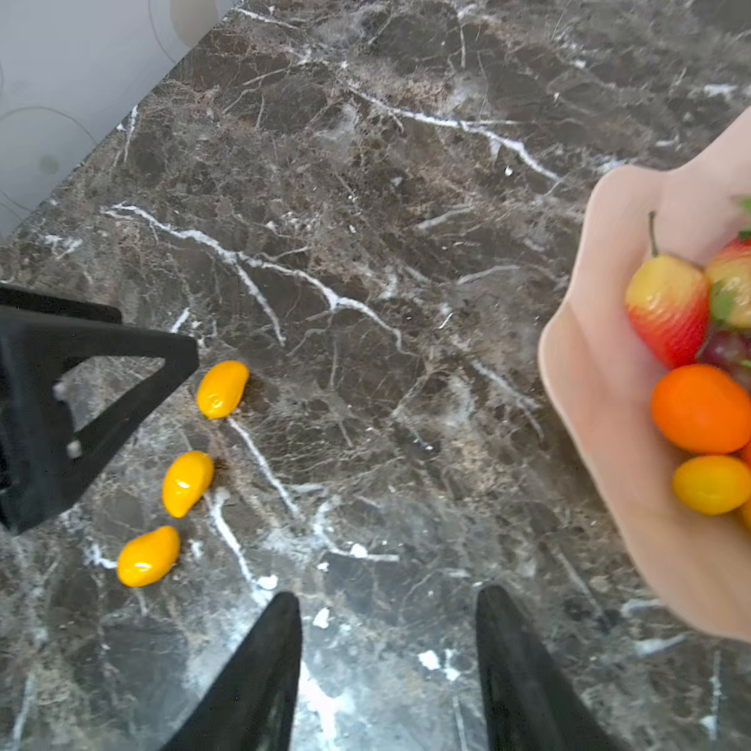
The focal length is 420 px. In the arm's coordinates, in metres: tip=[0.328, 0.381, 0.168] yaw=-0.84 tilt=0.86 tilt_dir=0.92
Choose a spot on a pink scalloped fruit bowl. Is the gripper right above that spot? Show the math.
Pink scalloped fruit bowl: pixel (602, 364)
Going straight down, the gripper lands at: (446, 571)
Error right in the image ≈ 0.090 m
Error up in the image ≈ 0.095 m
Image right, in the arm's axes = (cos(yaw), sin(yaw)) = (cos(-0.84), sin(-0.84)) = (0.667, -0.745)
Image up, in the arm's axes = (-sin(yaw), cos(yaw)) = (0.745, 0.667)
Move = error right × image right + error up × image up = 0.090 × (0.667, -0.745) + 0.095 × (0.745, 0.667) = (0.131, -0.004) m
Goal = tip + move = (0.328, 0.381) + (0.131, -0.004) = (0.459, 0.377) m
Length of the move = √(0.131² + (-0.004)²) = 0.131 m
Lined up (within 0.02 m)? 0.131 ≥ 0.02, so no
